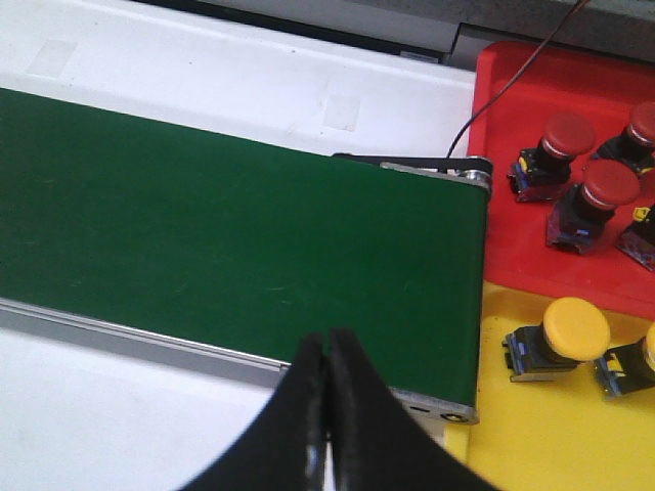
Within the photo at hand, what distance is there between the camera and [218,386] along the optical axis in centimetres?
34.5

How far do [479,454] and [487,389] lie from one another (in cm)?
4.3

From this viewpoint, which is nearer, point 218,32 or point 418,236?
point 418,236

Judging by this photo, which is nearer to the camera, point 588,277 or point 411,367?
point 411,367

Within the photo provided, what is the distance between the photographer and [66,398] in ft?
1.098

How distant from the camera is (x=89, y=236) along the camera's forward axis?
315mm

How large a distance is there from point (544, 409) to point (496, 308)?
0.074 metres

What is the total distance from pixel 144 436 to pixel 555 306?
268mm

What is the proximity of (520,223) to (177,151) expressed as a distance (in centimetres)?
27.4

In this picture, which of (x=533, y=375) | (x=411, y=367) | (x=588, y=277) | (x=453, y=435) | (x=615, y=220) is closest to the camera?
(x=411, y=367)

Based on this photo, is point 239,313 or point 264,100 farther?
point 264,100

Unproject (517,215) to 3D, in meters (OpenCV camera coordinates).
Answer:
(0.160, -0.015, 0.418)

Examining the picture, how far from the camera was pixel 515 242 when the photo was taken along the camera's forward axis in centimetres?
40.6

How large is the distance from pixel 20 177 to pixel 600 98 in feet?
1.603

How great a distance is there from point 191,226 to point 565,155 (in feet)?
0.875

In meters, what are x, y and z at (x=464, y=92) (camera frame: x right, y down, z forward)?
(0.134, -0.136, 0.486)

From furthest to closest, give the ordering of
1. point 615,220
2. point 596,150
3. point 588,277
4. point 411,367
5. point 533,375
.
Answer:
point 596,150 → point 615,220 → point 588,277 → point 533,375 → point 411,367

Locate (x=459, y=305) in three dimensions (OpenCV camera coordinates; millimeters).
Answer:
(82, 43, 307)

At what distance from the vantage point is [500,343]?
0.367 metres

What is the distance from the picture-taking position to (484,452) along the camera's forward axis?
332mm

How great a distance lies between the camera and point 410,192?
0.345 metres

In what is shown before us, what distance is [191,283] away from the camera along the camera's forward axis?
0.998ft

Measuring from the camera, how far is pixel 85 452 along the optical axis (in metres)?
0.320
